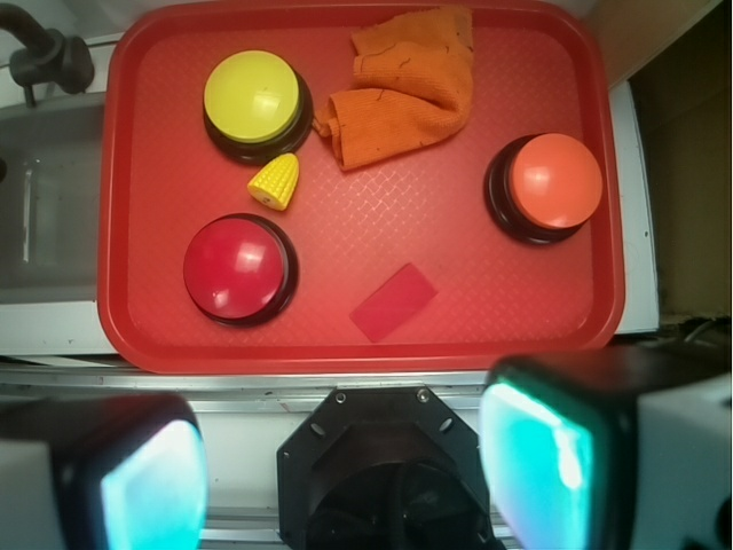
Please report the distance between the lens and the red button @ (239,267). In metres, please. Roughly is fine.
It's 0.26 m away.
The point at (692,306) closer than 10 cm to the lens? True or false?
false
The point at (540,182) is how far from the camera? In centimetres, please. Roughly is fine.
Estimated at 27 cm.
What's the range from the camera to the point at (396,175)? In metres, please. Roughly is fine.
0.30 m or so.
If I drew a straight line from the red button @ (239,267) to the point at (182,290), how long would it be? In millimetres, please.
Roughly 62 mm in a straight line.
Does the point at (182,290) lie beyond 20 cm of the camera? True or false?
true
